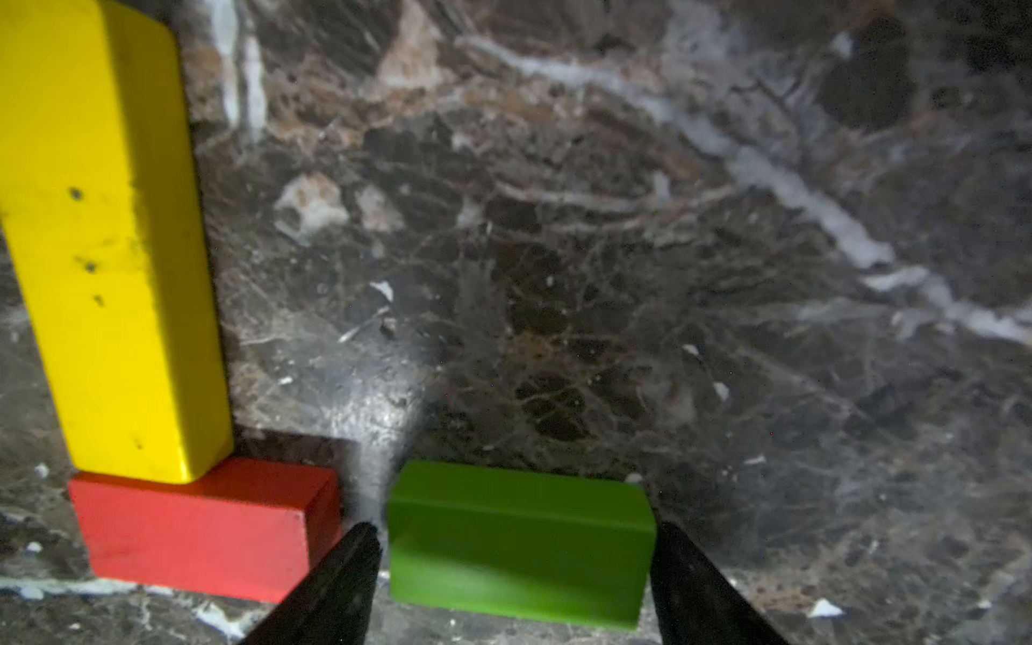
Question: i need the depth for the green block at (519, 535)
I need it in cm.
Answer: 8.0 centimeters

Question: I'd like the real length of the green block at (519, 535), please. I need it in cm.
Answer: 5.9 centimeters

